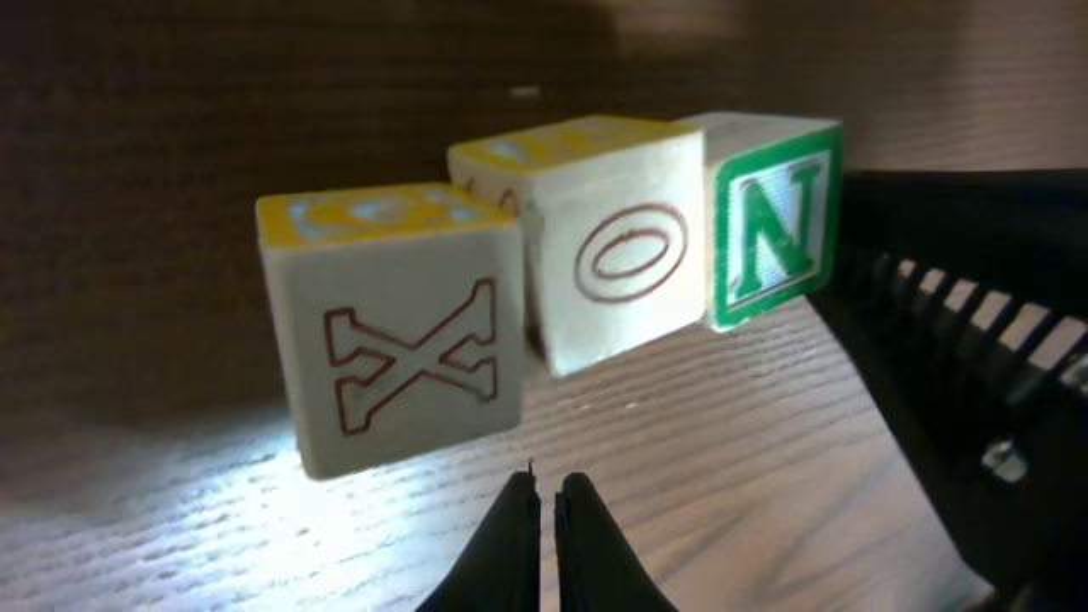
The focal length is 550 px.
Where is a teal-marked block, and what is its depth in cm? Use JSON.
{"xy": [772, 153], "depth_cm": 8.5}
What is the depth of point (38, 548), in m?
0.081
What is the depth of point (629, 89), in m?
0.103
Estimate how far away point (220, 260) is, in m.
0.080
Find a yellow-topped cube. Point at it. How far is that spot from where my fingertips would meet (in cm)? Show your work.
Where the fingertips would meet: pixel (542, 502), depth ≈ 9.5 cm
Yellow-topped cube: pixel (345, 215), depth ≈ 6.9 cm
Ahead = object depth − fingertip depth = 6.9 − 9.5 = -2.6 cm
Right of the fingertips ≈ -2.4 cm
Down from the fingertips ≈ -4.5 cm
Straight-line distance = √(ahead² + right² + down²) = √((-2.6)² + (-2.4)² + (-4.5)²) = 5.7 cm
